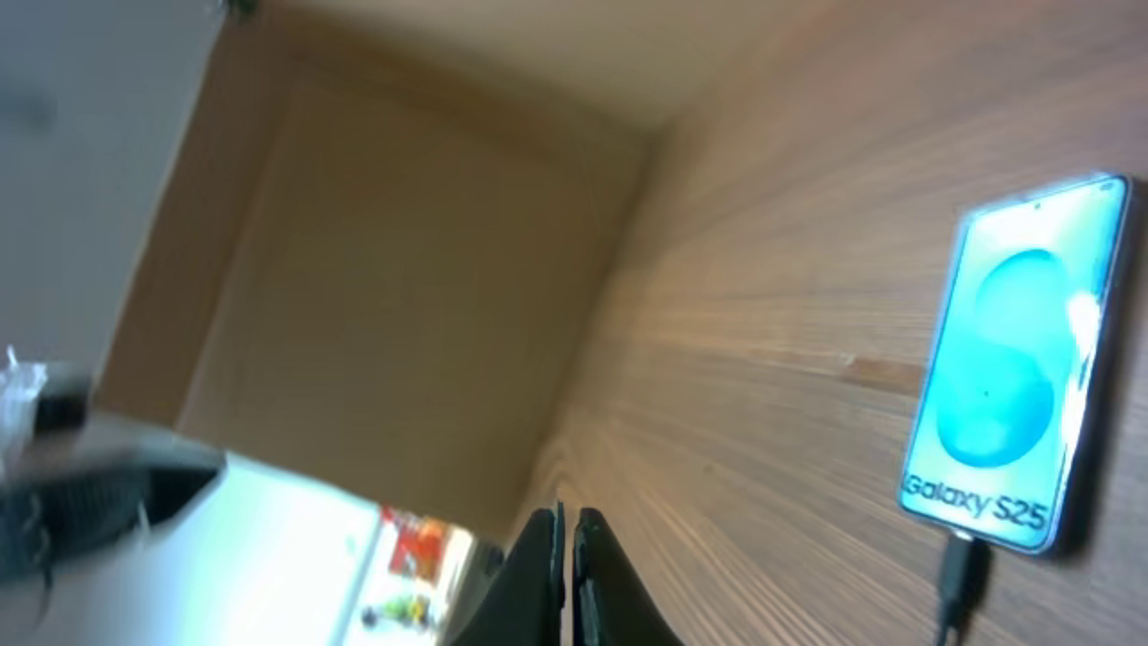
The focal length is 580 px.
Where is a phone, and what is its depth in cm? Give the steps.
Position in the image: (1010, 392)
Opposite edges: (977, 535), (1061, 183)
Size in the image = sqrt((1061 - 977)^2 + (535 - 183)^2) = 362 px
Physical size: about 14.8 cm
Distance from the camera = focal length * physical size / size in the image = 580 * 14.8 / 362 = 23.7 cm
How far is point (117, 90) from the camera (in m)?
2.13
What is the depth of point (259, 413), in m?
0.97
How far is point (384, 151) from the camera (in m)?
0.99
